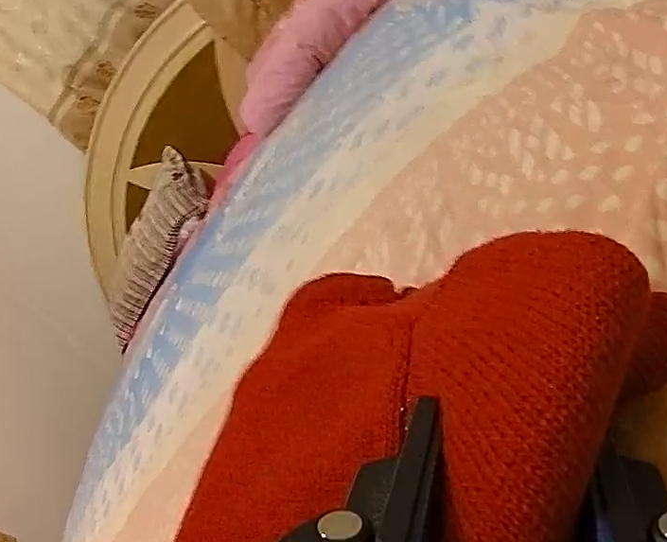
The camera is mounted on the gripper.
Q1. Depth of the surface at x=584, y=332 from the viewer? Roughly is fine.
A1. 9 centimetres

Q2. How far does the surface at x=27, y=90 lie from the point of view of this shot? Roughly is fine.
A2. 205 centimetres

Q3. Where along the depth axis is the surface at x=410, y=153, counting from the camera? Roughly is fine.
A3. 48 centimetres

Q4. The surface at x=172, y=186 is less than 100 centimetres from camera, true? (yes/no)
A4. no

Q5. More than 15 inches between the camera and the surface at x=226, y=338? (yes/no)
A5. yes

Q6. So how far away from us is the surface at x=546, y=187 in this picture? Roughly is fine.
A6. 29 centimetres

